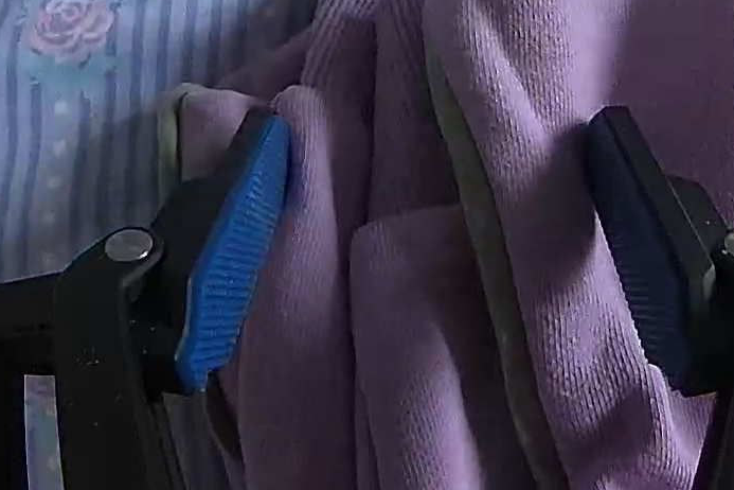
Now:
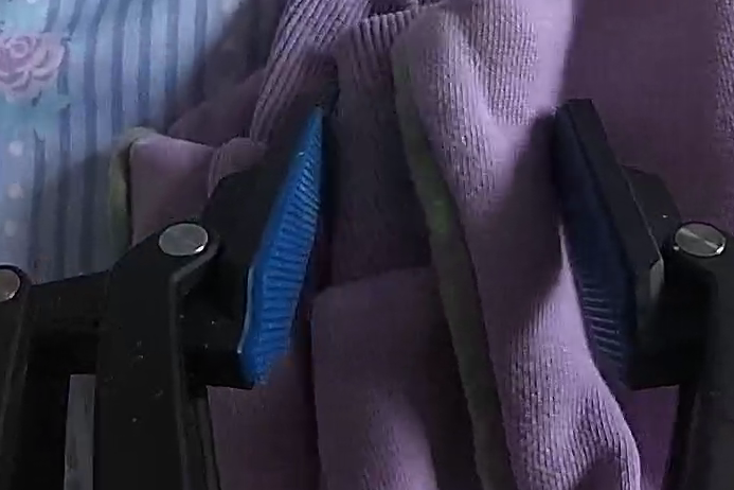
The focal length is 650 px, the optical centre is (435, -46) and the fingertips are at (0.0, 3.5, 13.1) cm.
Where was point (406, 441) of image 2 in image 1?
[436, 363]
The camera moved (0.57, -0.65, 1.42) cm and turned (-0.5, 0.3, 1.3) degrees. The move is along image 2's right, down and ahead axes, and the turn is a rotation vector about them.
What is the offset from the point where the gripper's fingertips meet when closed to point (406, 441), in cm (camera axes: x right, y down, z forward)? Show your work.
Same point in image 1: (436, 363)
Lens distortion: too large to triangulate
Depth by eye ≈ 8.0 cm
Right of the camera ≈ -0.5 cm
Down from the camera ≈ 7.6 cm
From the fingertips = (right, down, depth) - fingertips = (-0.5, 7.6, 8.0) - (0.0, 3.5, 13.1) = (-0.5, 4.1, -5.1) cm
Between the fingers? no
